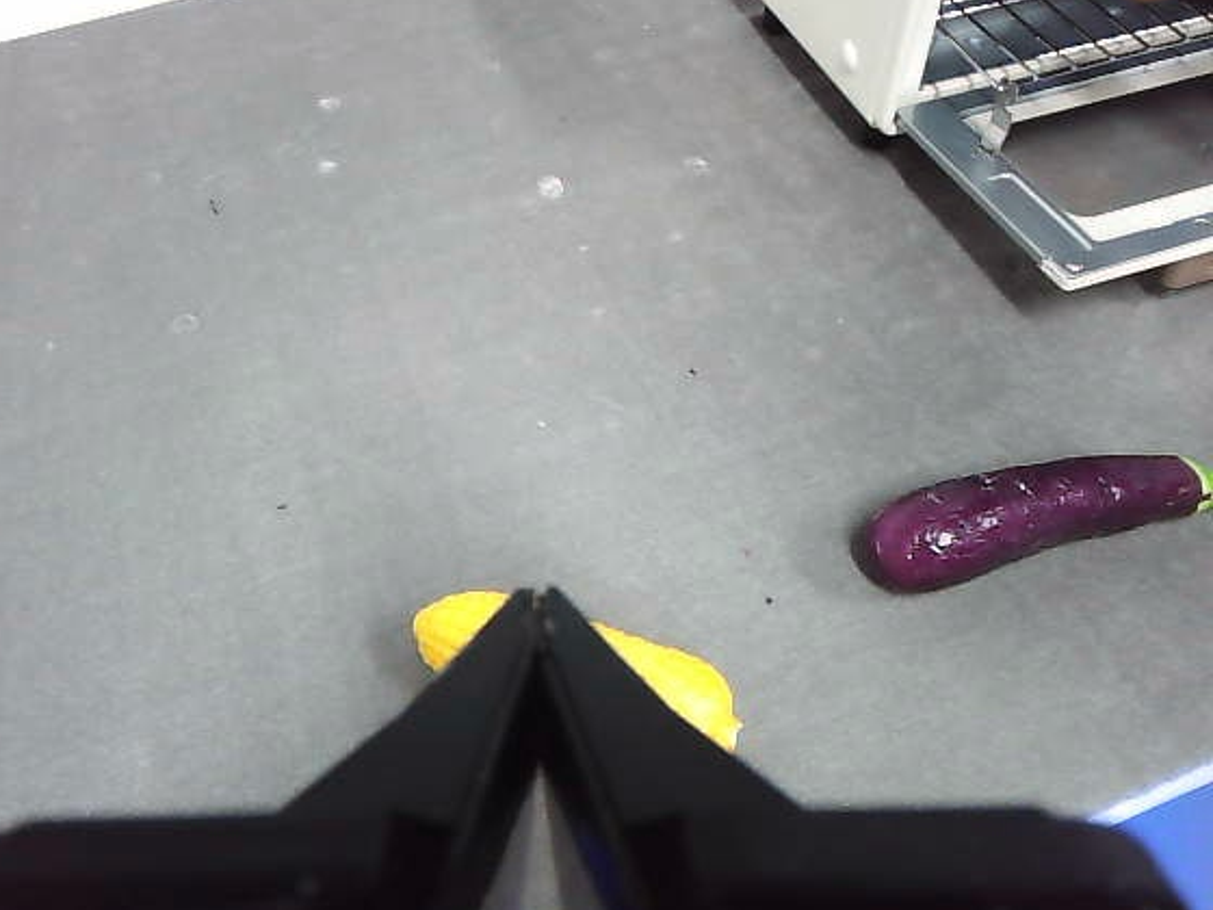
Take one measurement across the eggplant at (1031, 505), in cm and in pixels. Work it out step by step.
Actual size ~ 3.5 cm
Opposite edges: (1020, 466), (1044, 547)
Apparent size = sqrt((1044 - 1020)**2 + (547 - 466)**2) = 84 px
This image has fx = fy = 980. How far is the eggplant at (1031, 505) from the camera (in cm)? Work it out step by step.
Depth = focal length * actual size / apparent size = 980 * 3.5 / 84 = 40.8 cm
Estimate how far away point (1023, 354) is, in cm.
50.0
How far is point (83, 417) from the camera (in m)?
0.516
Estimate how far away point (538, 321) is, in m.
0.538
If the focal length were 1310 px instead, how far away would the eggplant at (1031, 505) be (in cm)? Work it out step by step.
Depth = focal length * actual size / apparent size = 1310 * 3.5 / 84 = 54.6 cm
